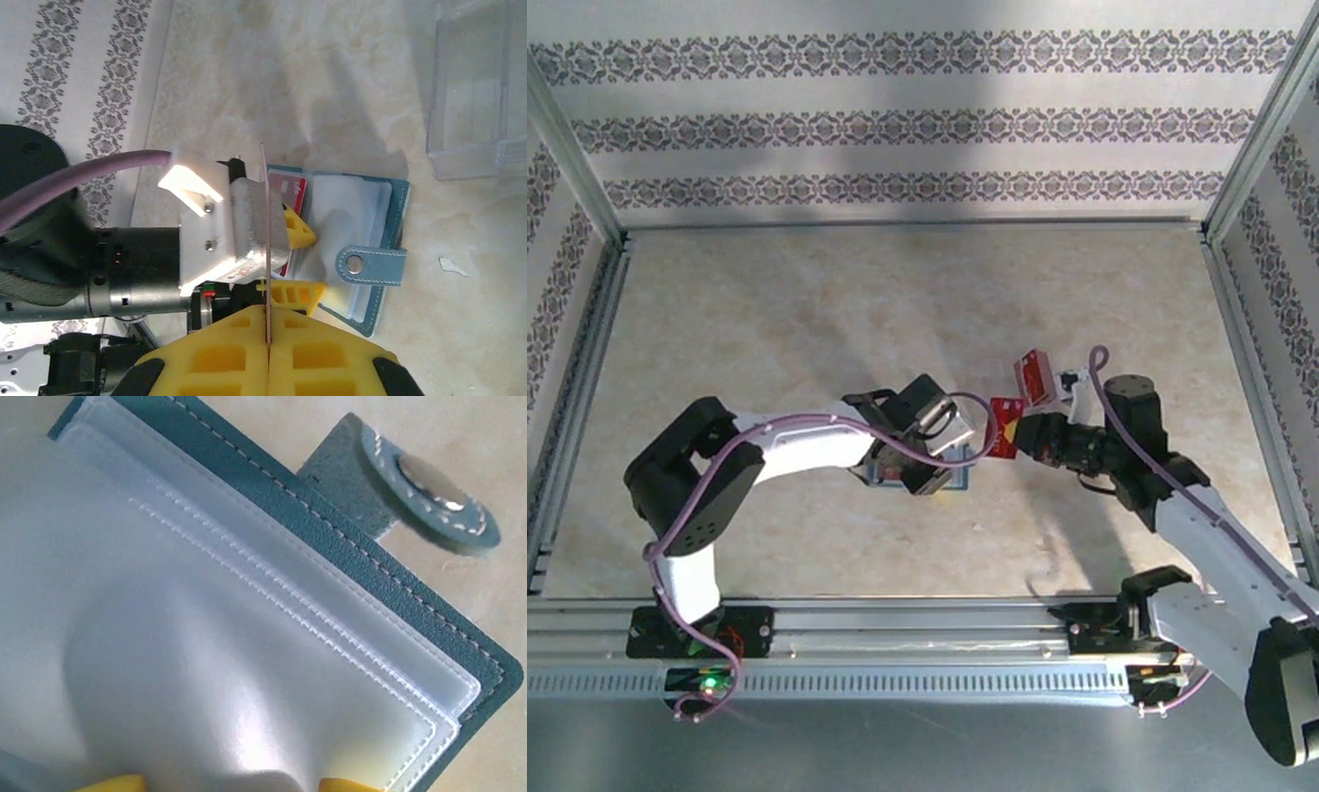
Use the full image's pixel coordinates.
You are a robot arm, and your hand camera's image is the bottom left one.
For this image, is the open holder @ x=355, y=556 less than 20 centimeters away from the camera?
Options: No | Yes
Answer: Yes
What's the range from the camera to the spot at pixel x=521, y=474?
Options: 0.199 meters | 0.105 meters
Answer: 0.105 meters
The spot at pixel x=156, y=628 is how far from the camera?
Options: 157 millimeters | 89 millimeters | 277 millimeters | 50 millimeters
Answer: 89 millimeters
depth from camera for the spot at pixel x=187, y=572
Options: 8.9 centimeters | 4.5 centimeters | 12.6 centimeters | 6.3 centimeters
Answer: 8.9 centimeters
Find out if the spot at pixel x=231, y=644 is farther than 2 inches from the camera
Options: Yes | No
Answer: Yes
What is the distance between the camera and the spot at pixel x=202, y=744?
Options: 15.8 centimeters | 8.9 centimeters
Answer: 8.9 centimeters
